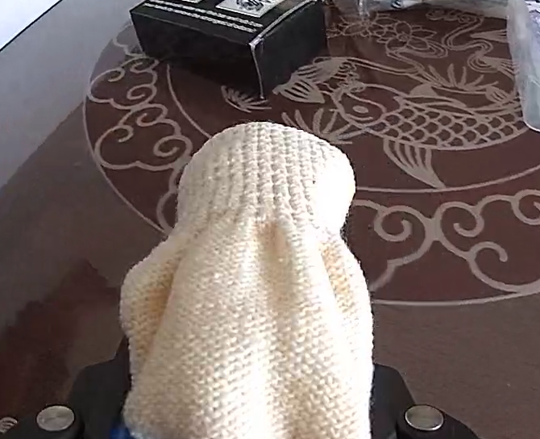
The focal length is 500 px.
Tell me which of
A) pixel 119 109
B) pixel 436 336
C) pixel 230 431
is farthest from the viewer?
pixel 119 109

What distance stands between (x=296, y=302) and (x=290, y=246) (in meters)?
0.01

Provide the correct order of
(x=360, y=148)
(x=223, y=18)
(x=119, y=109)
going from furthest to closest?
(x=119, y=109)
(x=223, y=18)
(x=360, y=148)

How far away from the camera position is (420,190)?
197mm

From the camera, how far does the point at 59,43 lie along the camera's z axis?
34.1cm

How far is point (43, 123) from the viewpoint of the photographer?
274mm

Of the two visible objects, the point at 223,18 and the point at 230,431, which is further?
the point at 223,18

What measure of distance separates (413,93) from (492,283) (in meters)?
0.11

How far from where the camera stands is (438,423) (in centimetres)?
8.0

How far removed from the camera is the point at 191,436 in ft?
0.23

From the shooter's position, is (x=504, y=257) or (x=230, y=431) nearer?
(x=230, y=431)

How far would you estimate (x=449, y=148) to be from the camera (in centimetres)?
20.9

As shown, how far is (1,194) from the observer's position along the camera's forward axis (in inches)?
9.48

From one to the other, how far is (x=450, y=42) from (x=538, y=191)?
11.4 cm

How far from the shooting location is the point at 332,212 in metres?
0.11

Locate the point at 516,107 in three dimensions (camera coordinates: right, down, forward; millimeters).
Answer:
(121, -53, 218)

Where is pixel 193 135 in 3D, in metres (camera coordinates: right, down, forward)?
(-0.038, -0.042, 0.242)

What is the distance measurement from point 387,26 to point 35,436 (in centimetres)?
27.8

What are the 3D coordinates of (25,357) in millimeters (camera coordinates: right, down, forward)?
(-97, 57, 177)

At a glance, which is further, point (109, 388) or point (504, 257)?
point (504, 257)

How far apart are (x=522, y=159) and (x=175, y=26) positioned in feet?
0.62

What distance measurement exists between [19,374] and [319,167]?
0.14 m

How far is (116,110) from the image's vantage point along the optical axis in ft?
0.88
